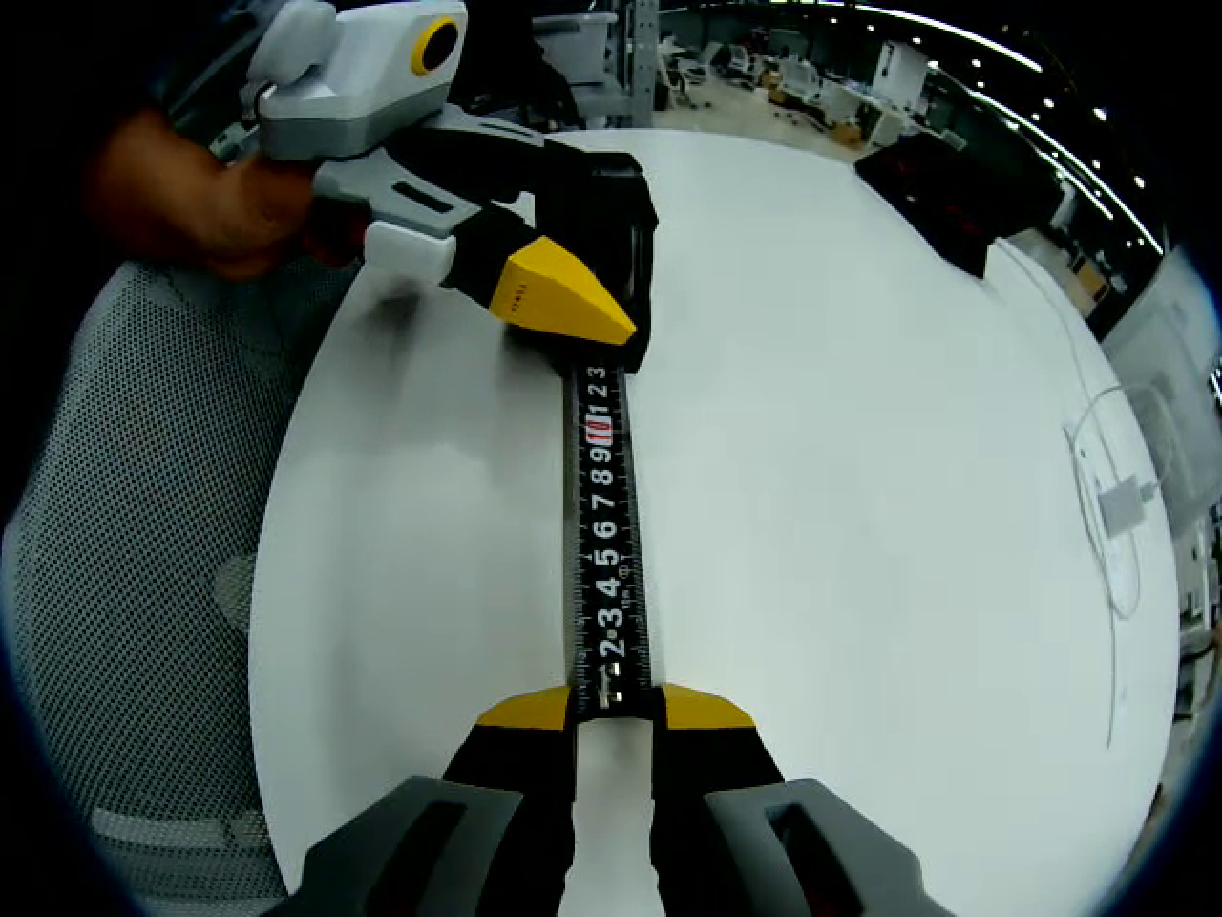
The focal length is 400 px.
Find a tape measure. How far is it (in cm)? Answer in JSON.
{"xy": [613, 682], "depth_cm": 10.5}
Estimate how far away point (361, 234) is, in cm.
10.3
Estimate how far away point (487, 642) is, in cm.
13.0
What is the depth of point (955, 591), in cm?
13.3
